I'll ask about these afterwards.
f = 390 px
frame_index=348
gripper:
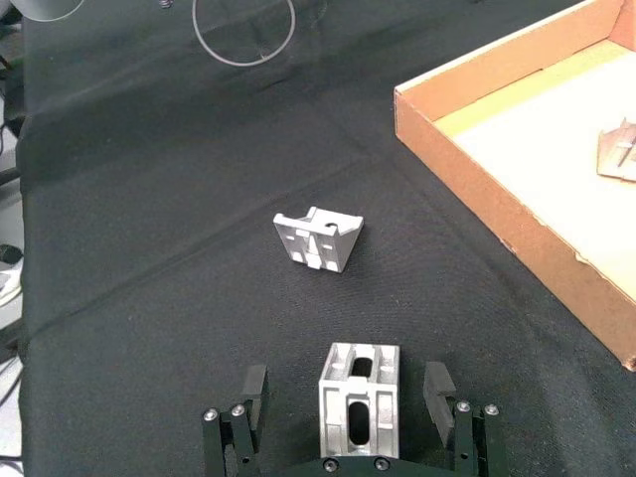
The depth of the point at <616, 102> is 10.7 inches.
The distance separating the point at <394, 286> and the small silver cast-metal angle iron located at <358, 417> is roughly 3.0 inches.
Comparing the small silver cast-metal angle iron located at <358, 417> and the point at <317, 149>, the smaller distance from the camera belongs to the small silver cast-metal angle iron located at <358, 417>.
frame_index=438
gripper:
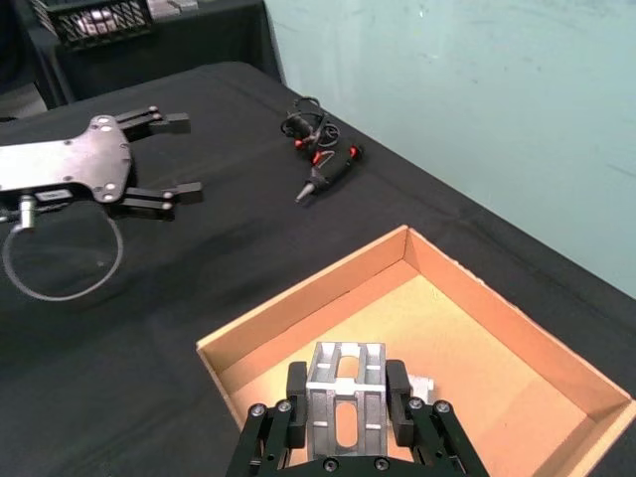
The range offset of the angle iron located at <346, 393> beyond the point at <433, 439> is 0.8 inches.
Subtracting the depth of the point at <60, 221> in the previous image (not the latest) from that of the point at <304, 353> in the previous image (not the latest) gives -3.4 inches.
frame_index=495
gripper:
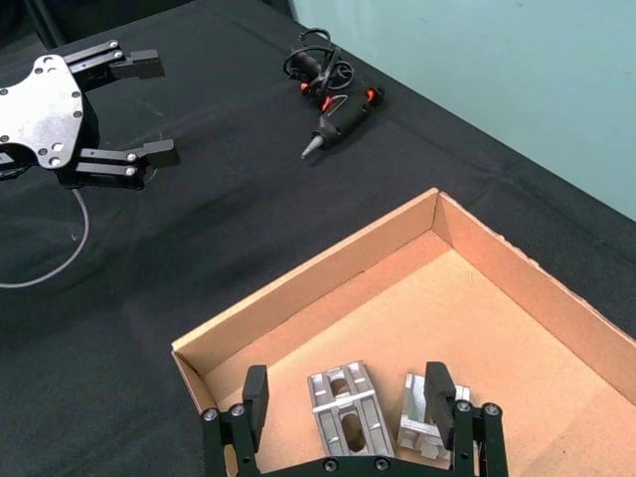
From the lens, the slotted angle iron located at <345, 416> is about 8.1 inches away.
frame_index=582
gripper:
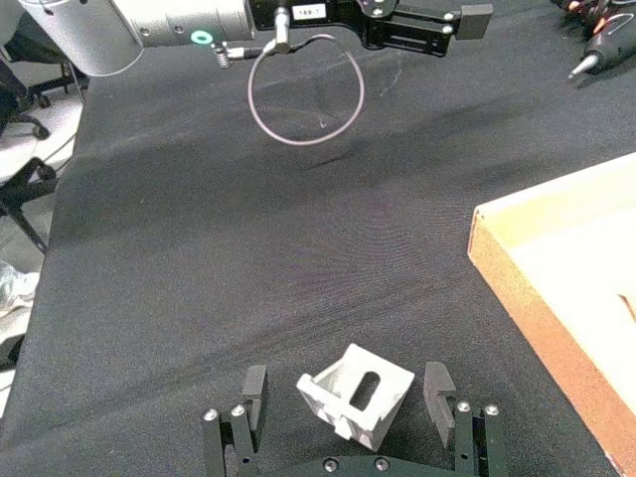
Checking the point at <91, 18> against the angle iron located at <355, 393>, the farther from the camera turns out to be the point at <91, 18>.
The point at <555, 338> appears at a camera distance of 6.7 inches.
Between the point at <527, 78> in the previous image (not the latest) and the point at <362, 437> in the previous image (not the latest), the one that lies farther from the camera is the point at <527, 78> in the previous image (not the latest).
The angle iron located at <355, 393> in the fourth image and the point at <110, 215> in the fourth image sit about 9.4 inches from each other.
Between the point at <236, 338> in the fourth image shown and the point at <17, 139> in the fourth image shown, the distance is 85.7 inches.
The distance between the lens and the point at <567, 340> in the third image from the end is 12.1 inches.
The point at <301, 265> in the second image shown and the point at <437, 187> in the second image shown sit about 7.5 inches from each other.
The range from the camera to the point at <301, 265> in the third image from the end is 14.7 inches.
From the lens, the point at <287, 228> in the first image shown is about 8.1 inches away.
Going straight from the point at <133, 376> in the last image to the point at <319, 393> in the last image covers 4.8 inches.
